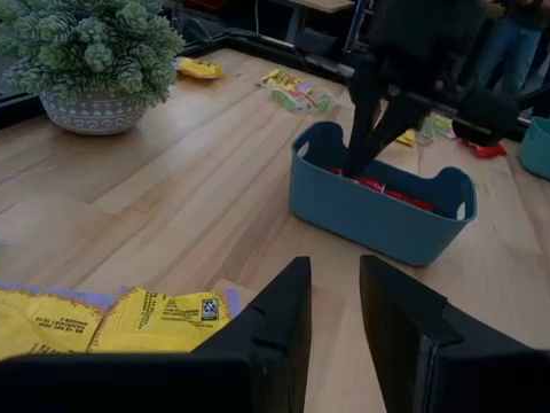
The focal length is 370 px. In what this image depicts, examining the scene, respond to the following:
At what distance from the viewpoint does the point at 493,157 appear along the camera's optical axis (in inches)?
21.29

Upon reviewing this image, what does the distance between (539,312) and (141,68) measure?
38.7 cm

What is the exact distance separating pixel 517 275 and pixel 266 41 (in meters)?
0.630

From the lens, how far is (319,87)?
2.037ft

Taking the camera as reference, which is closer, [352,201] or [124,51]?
[352,201]

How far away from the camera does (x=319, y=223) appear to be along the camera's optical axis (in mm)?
312

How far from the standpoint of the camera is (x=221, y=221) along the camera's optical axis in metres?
0.303

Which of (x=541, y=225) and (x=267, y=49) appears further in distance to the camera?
(x=267, y=49)

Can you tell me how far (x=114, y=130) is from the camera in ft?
1.181

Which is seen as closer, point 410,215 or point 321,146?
point 410,215

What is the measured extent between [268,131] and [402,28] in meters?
0.223

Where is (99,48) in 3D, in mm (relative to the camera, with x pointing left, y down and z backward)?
(128, -115, -279)

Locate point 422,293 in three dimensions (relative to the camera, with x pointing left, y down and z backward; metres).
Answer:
(-0.031, 0.018, -0.077)

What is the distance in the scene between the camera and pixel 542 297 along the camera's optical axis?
302 mm

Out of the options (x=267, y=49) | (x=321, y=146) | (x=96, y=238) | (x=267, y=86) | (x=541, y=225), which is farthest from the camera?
(x=267, y=49)

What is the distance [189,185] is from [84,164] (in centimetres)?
9.1

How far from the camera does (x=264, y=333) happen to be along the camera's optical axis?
0.208ft

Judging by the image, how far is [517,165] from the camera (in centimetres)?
53.5

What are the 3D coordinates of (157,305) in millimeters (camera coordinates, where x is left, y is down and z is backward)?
(68, 57, -218)

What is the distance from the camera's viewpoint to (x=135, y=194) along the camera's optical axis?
31.0 centimetres

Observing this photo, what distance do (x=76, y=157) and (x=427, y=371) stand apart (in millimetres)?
347

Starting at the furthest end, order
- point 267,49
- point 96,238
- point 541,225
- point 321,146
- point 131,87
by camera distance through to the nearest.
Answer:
point 267,49 > point 541,225 > point 321,146 > point 131,87 > point 96,238

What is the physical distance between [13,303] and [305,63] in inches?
24.03
